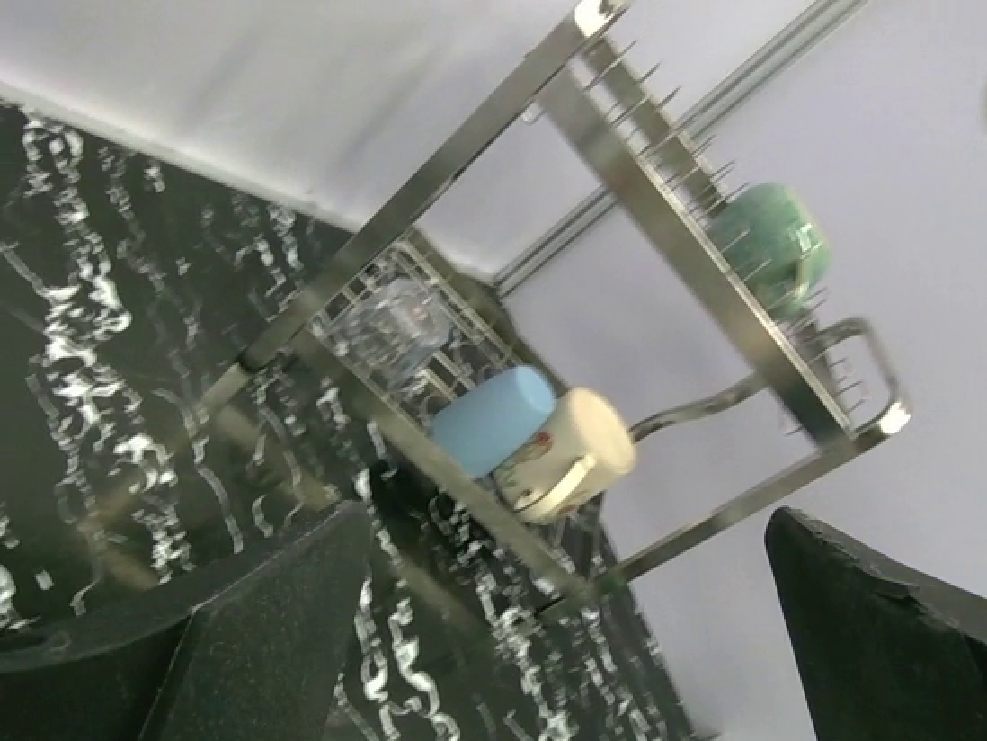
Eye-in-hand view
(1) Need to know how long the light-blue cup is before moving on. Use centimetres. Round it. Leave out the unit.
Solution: 11
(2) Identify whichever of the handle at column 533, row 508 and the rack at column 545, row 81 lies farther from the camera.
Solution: handle
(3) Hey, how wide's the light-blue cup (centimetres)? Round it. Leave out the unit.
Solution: 7
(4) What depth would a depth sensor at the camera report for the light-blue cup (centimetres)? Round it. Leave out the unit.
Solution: 64
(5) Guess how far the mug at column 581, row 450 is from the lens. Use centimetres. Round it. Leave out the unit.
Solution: 67
